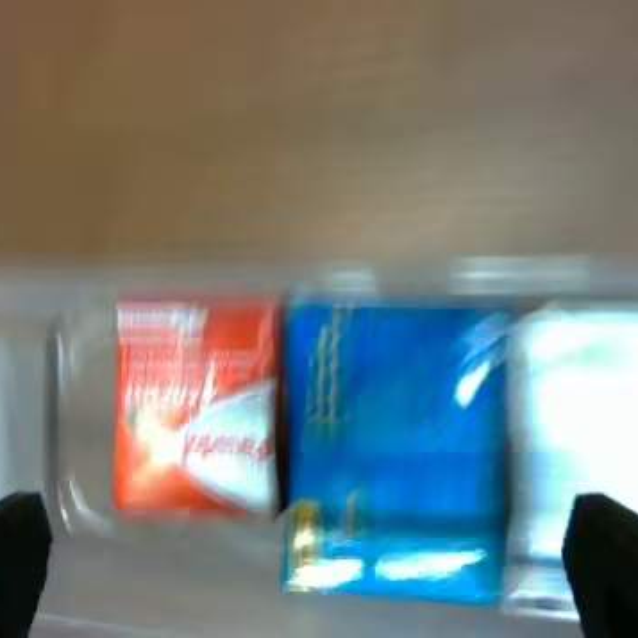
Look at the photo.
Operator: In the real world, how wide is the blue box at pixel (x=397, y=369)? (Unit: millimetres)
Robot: 81
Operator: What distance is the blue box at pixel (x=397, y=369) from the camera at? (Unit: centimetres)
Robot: 22.6
